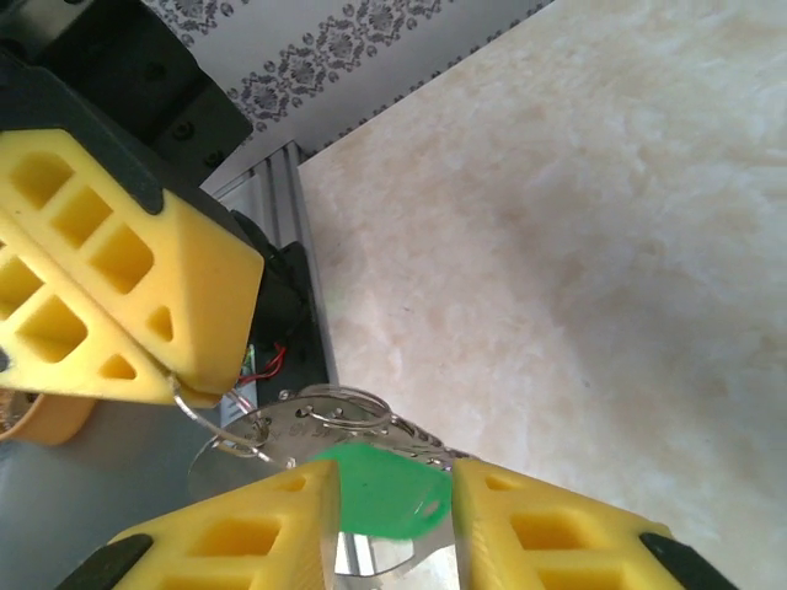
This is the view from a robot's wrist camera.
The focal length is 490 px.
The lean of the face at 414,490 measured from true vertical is 19 deg.
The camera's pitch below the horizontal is 46 deg.
